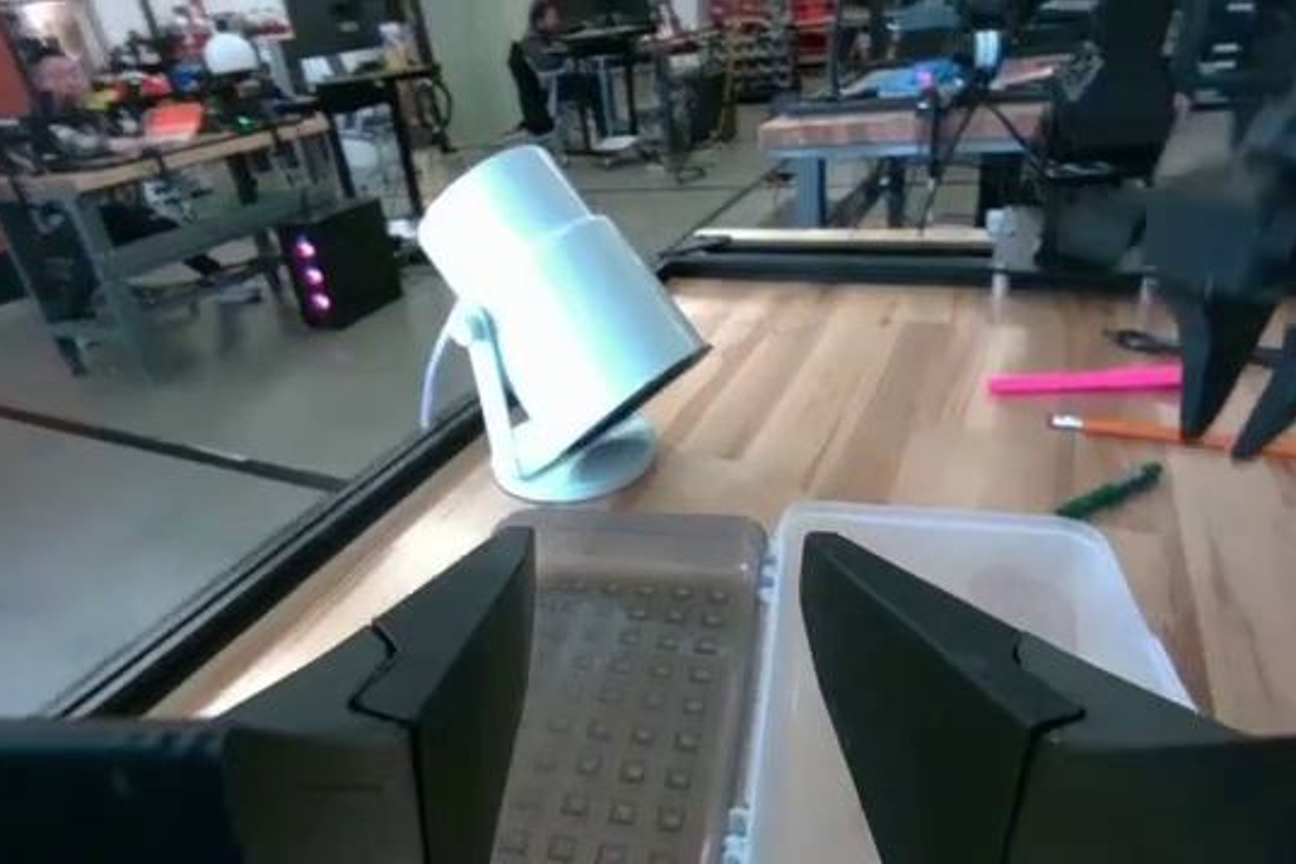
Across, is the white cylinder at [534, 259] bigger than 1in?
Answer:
yes
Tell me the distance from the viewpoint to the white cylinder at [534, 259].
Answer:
15.9in
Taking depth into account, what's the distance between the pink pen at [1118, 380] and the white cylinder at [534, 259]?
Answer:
15.0in
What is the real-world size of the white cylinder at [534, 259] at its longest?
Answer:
6.0in
